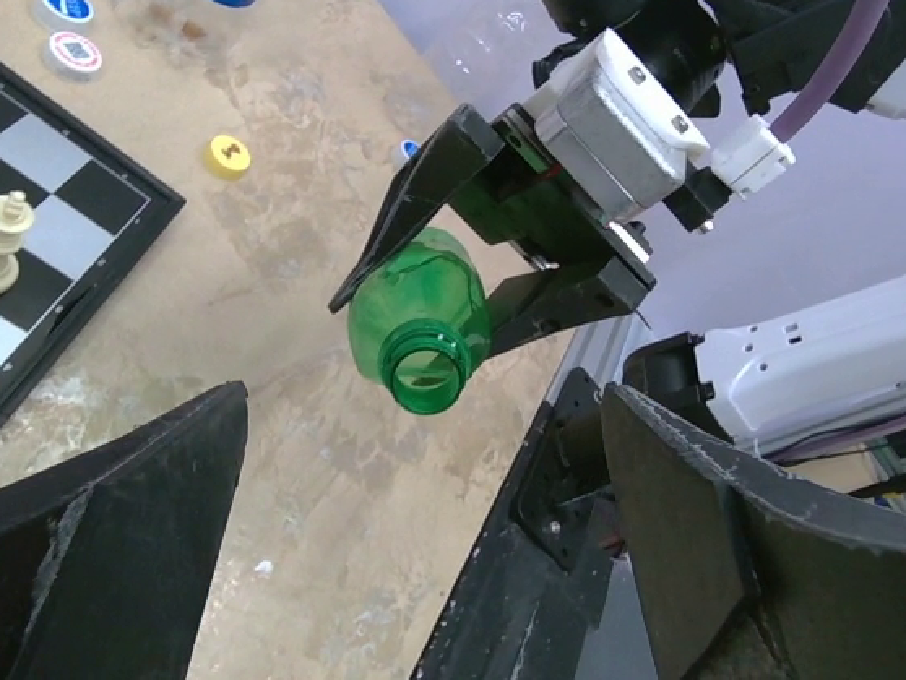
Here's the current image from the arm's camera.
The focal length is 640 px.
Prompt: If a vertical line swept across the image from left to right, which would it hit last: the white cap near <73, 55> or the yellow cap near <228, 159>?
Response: The yellow cap.

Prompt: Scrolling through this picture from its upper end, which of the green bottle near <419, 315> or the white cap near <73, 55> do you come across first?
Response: The white cap.

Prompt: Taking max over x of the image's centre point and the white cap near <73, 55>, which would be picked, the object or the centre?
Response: The centre.

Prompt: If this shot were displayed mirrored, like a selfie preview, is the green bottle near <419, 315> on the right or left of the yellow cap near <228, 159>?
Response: Left.

